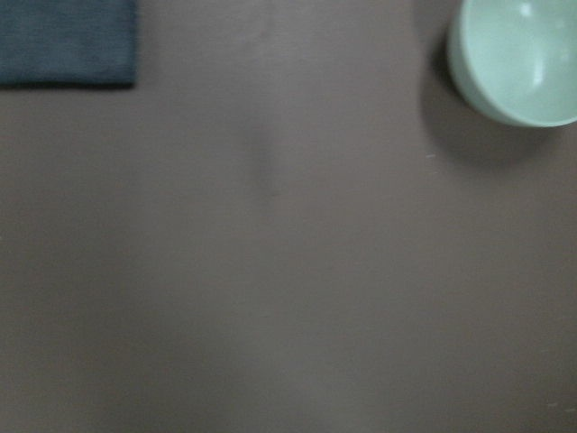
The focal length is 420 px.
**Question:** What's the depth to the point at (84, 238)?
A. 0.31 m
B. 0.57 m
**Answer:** A

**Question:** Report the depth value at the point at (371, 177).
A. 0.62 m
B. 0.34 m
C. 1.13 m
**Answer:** B

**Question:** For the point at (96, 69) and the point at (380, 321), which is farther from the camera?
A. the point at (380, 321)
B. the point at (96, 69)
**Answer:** A

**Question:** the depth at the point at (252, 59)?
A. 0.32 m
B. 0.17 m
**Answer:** A

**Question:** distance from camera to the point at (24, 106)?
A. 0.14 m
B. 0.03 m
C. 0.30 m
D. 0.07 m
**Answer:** C

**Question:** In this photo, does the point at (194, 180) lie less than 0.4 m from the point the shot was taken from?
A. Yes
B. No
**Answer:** A

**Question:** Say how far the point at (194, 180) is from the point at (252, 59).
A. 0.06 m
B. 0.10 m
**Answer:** B

